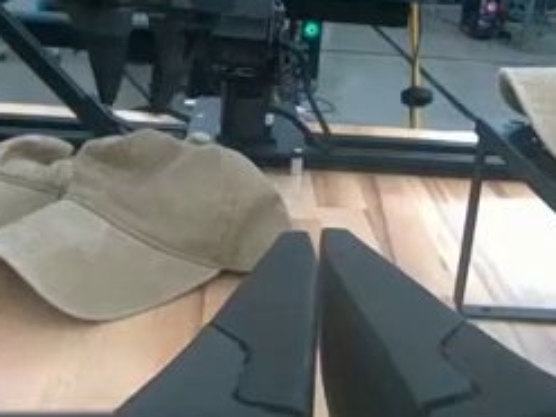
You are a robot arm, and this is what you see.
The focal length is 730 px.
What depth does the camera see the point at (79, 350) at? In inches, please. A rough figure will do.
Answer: That's 17 inches.
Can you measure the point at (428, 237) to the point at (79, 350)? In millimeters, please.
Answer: Roughly 321 millimeters.
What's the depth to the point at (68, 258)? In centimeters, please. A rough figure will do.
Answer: Depth: 48 centimeters.
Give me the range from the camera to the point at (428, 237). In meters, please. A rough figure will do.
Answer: The point at (428, 237) sits about 0.64 meters away.
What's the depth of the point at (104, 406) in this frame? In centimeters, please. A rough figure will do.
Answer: Close to 40 centimeters.
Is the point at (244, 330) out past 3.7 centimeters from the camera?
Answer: Yes
